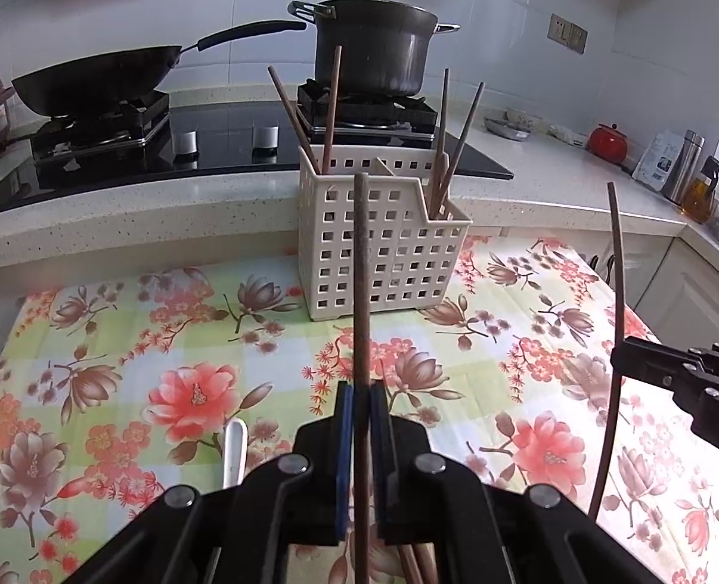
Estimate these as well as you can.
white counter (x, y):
x=125, y=220
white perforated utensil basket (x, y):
x=381, y=244
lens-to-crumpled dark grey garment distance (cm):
not in view
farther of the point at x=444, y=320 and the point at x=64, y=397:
point at x=444, y=320
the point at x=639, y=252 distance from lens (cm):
64.1
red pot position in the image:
x=608, y=139
